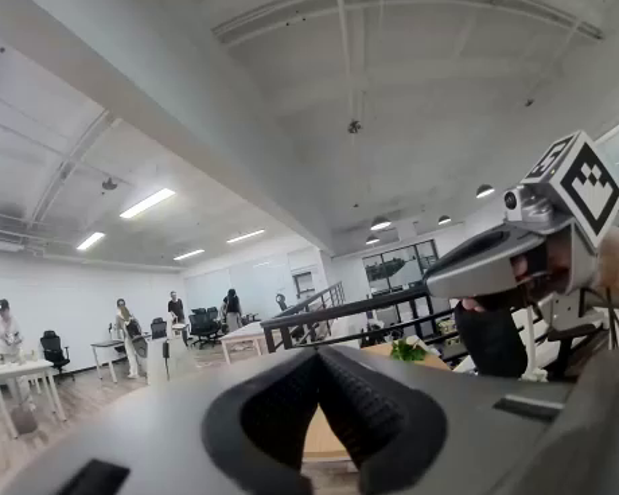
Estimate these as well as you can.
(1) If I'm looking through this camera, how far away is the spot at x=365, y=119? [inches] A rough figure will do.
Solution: 111 inches.
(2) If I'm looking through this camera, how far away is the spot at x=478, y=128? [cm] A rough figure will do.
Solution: 315 centimeters.
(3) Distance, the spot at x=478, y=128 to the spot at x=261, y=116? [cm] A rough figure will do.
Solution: 430 centimeters.
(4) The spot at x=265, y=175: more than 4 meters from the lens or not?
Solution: No.
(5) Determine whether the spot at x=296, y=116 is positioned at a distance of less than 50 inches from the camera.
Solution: No.
